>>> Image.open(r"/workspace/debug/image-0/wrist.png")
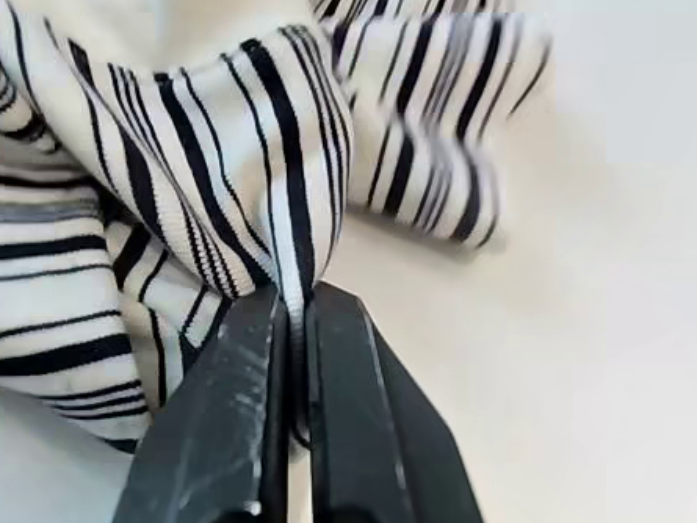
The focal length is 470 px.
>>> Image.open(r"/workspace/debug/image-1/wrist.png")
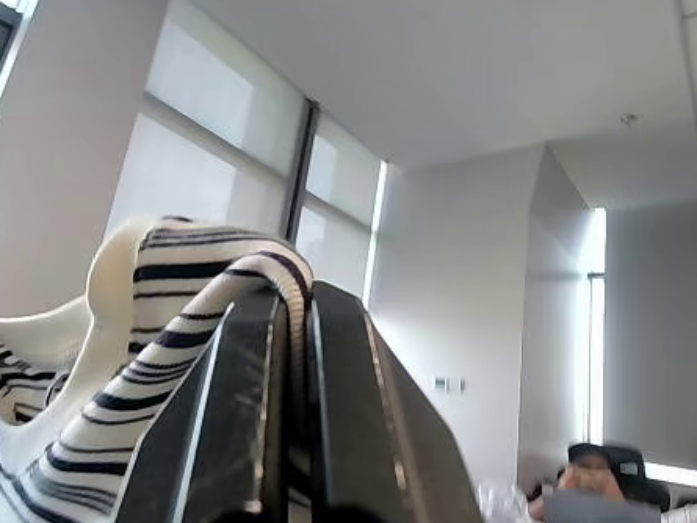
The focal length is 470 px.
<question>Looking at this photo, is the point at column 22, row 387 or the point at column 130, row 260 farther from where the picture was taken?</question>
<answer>point at column 22, row 387</answer>
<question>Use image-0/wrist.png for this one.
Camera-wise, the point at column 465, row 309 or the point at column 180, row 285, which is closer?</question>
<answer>point at column 180, row 285</answer>
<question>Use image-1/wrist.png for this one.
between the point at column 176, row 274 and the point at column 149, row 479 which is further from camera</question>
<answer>point at column 176, row 274</answer>
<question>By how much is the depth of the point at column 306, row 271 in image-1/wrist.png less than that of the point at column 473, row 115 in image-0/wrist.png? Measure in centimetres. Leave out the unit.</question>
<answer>6.4</answer>
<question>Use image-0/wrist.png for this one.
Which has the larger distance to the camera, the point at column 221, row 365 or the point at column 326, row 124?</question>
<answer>point at column 326, row 124</answer>
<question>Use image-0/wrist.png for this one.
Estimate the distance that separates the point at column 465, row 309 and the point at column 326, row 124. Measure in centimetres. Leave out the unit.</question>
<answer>6.2</answer>
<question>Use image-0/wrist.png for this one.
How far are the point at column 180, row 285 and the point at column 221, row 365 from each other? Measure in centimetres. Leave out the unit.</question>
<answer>3.8</answer>
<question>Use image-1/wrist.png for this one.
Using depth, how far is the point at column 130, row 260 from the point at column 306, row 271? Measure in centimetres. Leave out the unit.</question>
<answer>4.8</answer>
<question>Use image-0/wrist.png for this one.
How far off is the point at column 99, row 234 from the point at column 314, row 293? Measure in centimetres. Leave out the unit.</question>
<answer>4.7</answer>
